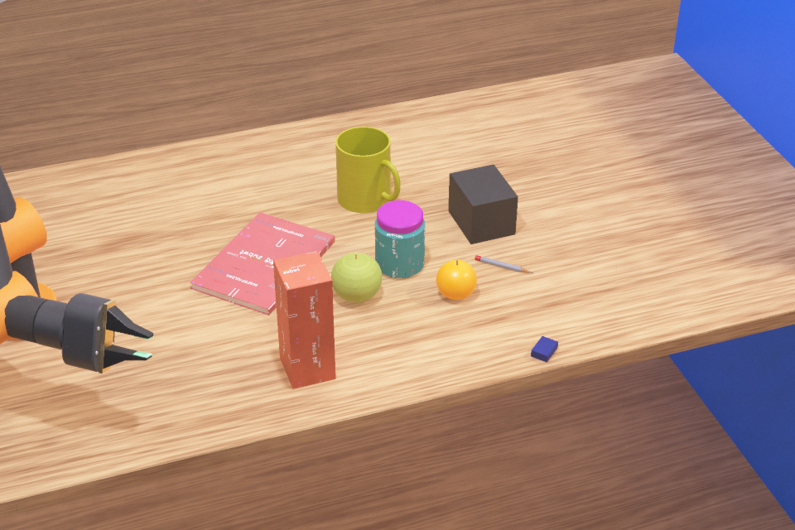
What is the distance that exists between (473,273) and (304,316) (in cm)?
32.4

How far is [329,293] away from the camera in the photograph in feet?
6.030

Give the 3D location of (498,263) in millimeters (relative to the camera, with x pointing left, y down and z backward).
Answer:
(-160, -2, -2138)

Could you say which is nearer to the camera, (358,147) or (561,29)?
(358,147)

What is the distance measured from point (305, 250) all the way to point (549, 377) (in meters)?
0.452

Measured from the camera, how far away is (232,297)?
206.8 cm

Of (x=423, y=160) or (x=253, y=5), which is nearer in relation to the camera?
(x=423, y=160)

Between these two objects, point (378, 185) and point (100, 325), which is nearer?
point (100, 325)

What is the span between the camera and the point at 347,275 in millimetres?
2028

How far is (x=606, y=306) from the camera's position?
81.36 inches

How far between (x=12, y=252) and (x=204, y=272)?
31.4cm

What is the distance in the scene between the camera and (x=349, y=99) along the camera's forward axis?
3835 millimetres

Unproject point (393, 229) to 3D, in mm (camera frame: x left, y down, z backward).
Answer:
(6, -53, -2059)

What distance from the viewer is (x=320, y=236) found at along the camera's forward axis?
2184 mm

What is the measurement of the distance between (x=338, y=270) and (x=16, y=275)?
1.546 feet

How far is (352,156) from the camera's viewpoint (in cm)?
219.0

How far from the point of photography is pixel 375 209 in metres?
2.256
